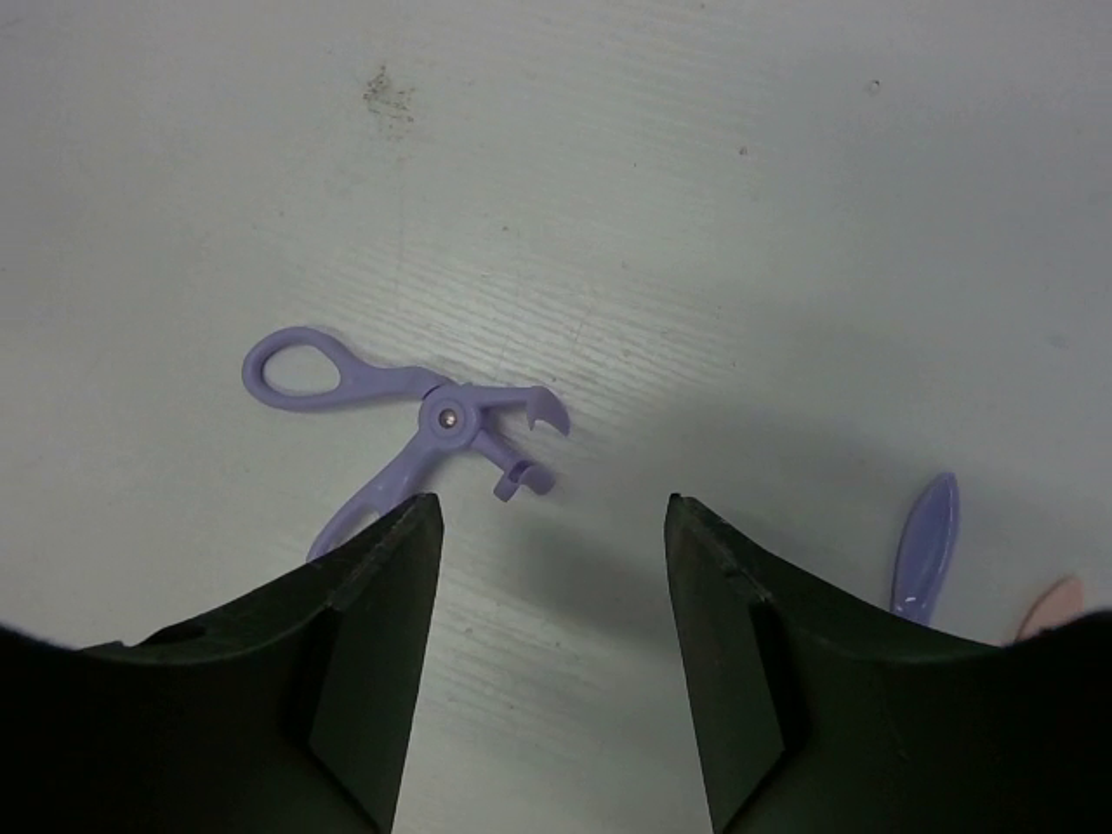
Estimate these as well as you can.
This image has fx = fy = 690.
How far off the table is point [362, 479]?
It's 0mm up.
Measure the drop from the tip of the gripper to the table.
I'd estimate 46mm.
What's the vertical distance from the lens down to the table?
It's 195mm up.
